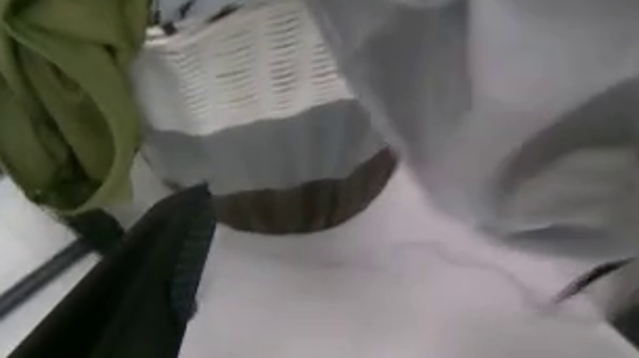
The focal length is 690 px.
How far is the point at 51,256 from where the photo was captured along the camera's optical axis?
806 mm

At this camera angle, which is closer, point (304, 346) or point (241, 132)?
point (241, 132)

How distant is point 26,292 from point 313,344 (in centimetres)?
31.3

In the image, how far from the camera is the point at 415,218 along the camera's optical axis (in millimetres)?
852

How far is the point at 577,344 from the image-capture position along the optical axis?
2.591 feet

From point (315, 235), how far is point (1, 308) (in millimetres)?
345

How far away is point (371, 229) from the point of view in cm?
84.2

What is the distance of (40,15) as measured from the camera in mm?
370

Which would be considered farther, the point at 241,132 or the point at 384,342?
the point at 384,342

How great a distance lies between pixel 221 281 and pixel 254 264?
0.044 metres

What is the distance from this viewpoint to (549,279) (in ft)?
2.716

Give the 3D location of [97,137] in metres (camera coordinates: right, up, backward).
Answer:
(-0.134, 0.025, -0.444)

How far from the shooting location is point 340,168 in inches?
26.88

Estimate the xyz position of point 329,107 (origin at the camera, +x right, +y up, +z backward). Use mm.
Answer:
(11, 57, -562)

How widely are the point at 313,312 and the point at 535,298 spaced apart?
10.86 inches

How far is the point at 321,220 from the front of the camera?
805mm

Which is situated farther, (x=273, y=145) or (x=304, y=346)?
(x=304, y=346)

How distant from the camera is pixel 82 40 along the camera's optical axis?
37.7cm

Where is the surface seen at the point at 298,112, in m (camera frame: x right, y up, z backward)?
(-0.014, 0.052, -0.554)

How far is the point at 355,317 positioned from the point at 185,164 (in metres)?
0.296

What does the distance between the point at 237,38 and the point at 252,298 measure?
41.8cm
